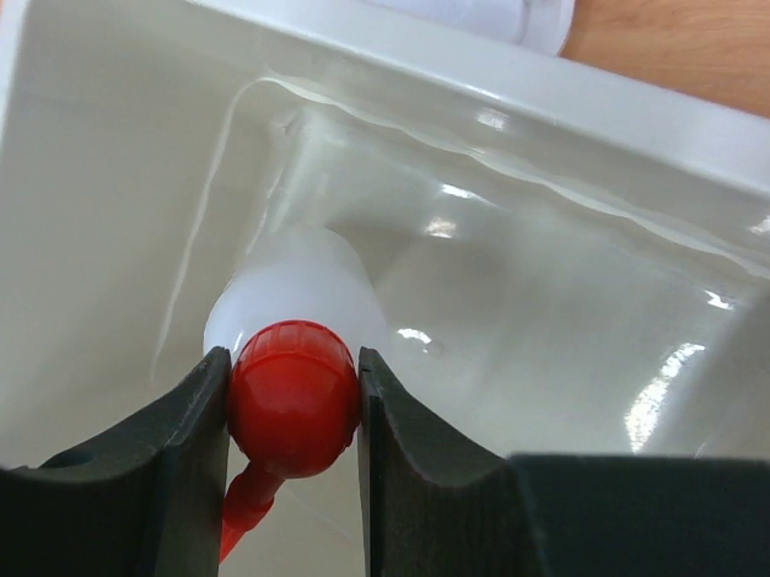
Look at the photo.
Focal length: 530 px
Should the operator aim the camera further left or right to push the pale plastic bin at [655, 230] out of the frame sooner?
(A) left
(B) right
A
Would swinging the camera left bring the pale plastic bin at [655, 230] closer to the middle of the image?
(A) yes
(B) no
B
